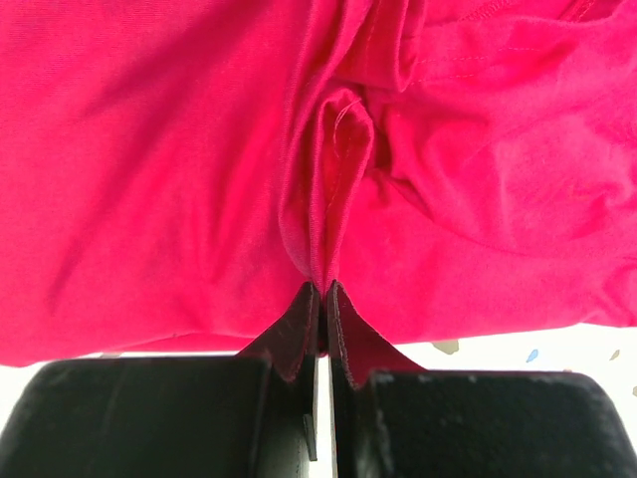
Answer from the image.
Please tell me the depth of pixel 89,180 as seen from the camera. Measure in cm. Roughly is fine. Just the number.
15
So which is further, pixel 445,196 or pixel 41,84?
pixel 445,196
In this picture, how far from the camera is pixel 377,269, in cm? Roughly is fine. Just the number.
20
